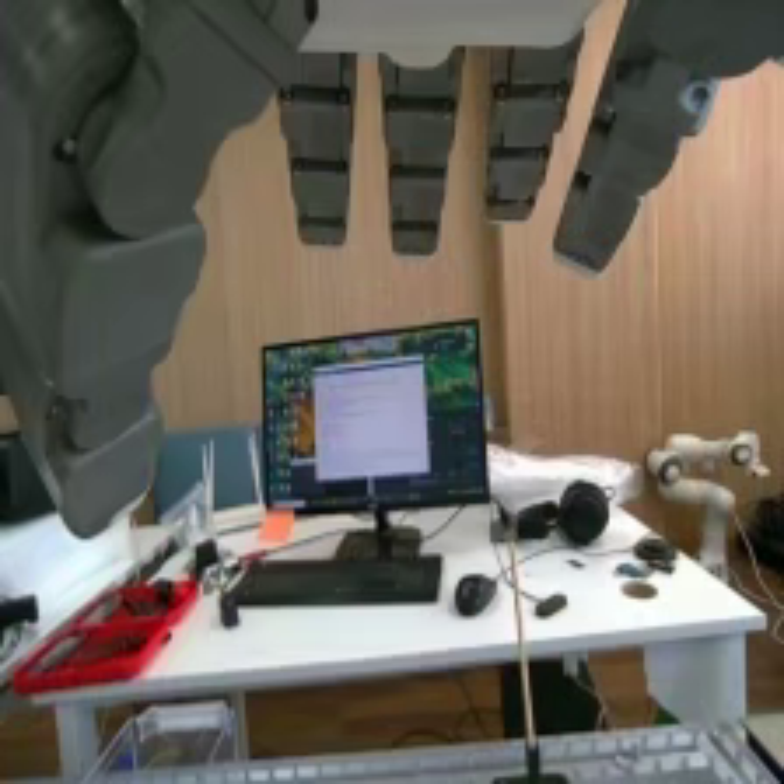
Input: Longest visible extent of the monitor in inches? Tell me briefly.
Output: Looks like 20.1in.
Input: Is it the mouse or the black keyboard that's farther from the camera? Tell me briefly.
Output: The farther one is the black keyboard.
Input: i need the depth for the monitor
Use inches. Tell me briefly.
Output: That's 44.1in.
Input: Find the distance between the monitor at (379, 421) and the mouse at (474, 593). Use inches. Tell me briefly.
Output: About 15.5in apart.
